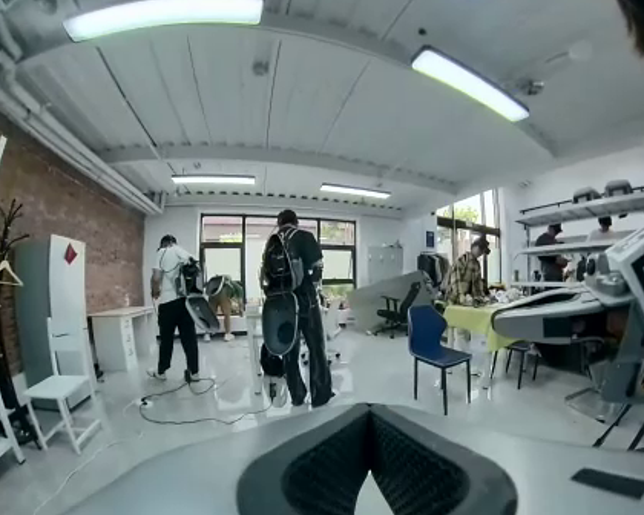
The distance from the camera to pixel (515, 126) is 6.2 feet.
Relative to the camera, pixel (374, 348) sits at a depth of 10.7 feet.
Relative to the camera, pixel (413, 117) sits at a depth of 7.6 feet.
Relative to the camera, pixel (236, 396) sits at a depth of 6.3 feet.
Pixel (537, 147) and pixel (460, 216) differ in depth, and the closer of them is pixel (537, 147).
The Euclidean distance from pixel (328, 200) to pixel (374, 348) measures 11.1 feet.
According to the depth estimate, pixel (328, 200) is 17.1 feet from the camera.
